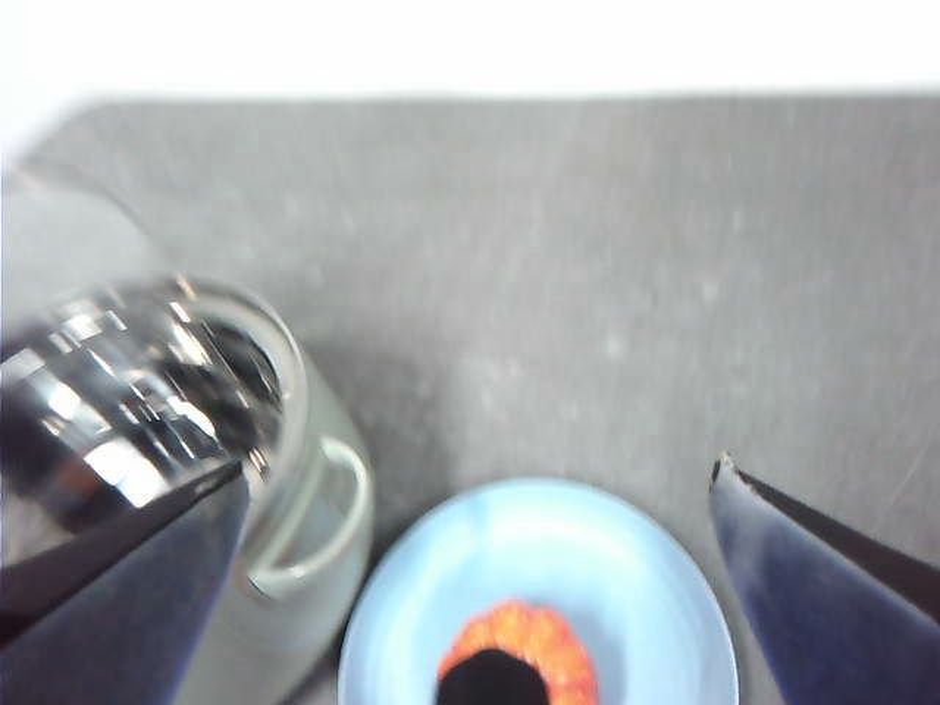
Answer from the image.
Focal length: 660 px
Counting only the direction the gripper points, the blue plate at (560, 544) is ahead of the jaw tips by 21.0 cm.
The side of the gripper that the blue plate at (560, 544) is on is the right.
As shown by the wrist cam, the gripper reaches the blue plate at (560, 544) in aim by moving down.
